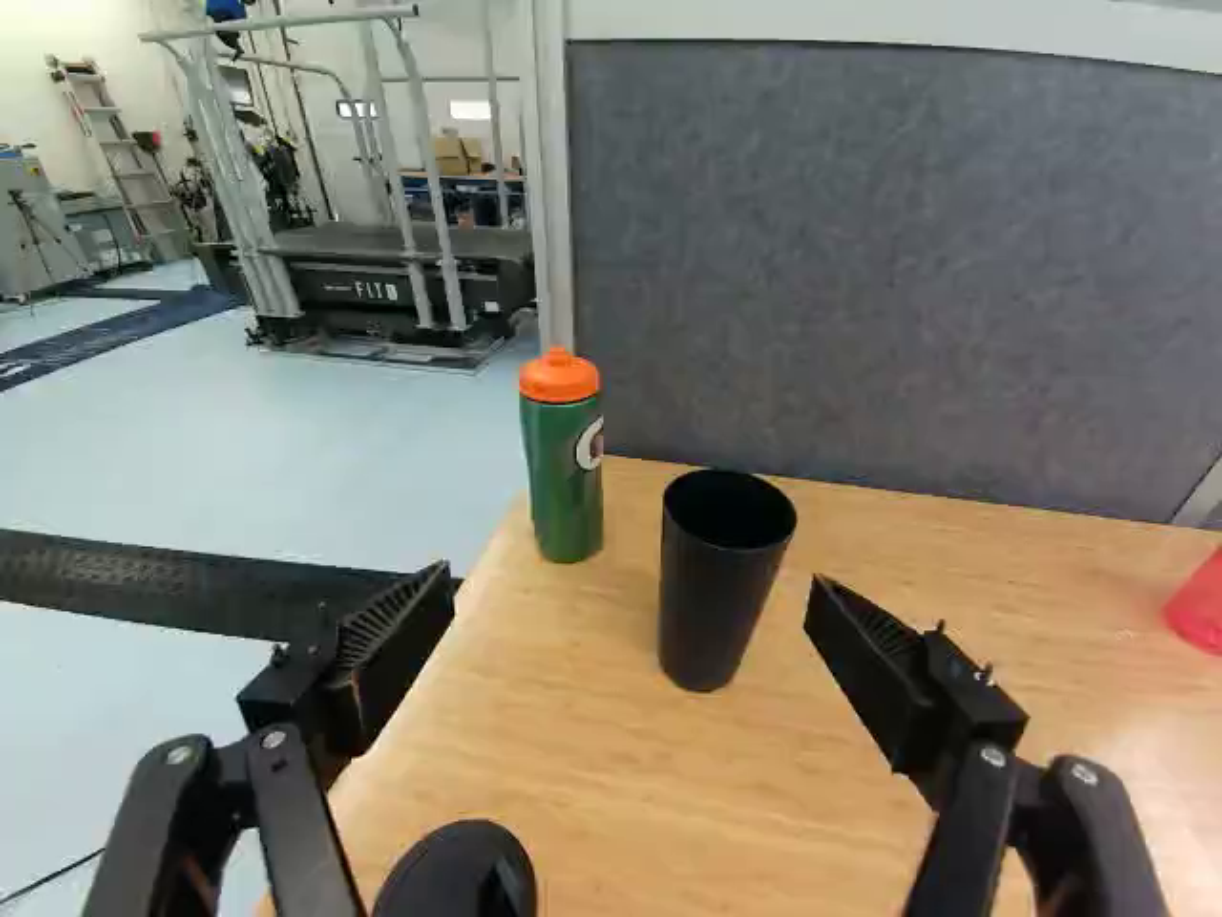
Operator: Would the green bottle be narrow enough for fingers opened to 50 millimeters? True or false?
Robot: false
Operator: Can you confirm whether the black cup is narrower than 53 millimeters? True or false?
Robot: false
